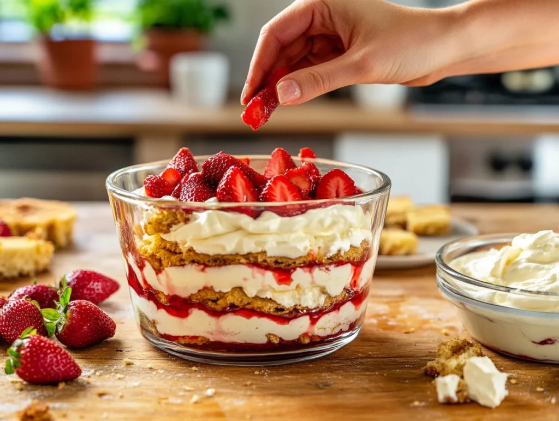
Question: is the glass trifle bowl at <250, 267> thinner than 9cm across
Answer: No.

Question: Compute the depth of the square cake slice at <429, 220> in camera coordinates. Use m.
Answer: Around 1.117m.

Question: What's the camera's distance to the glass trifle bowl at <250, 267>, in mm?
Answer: Around 802mm.

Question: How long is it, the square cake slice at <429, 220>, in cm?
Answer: Around 4.3cm.

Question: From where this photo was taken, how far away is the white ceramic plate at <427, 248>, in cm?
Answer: Around 108.1cm.

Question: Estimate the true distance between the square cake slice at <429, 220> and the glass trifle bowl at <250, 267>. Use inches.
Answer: Around 14.2in.

